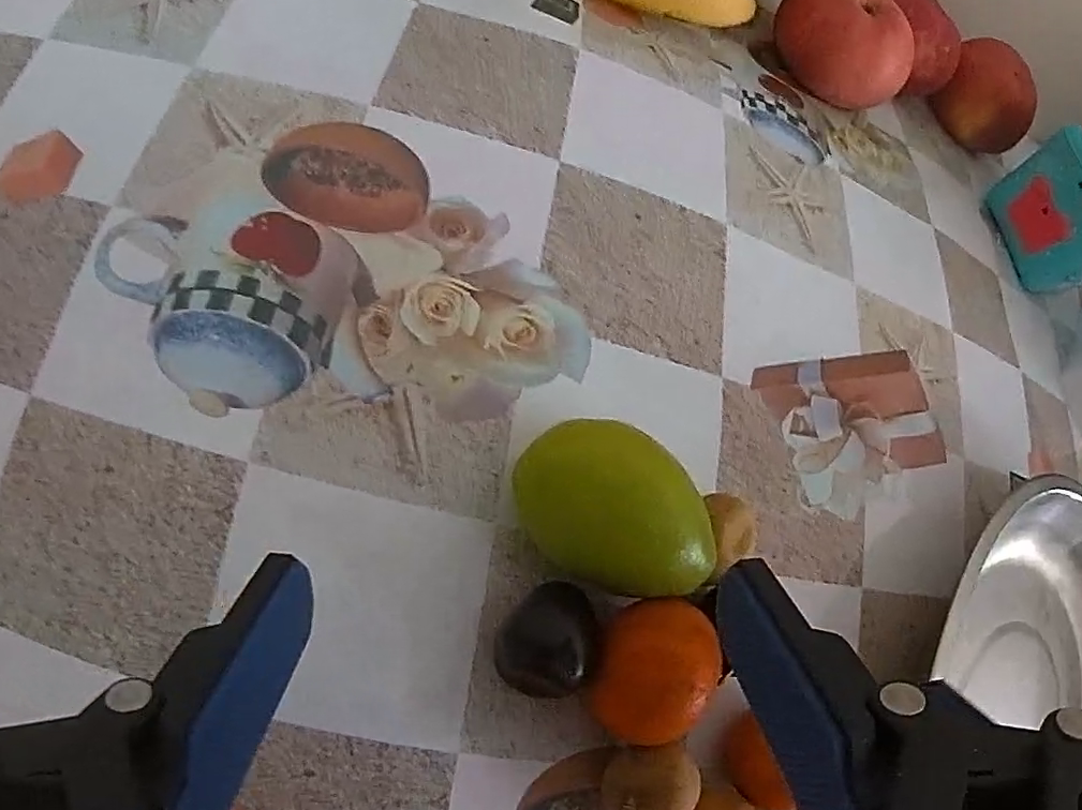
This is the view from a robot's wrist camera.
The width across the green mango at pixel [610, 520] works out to 4.0cm.
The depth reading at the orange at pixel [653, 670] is 13.7cm.
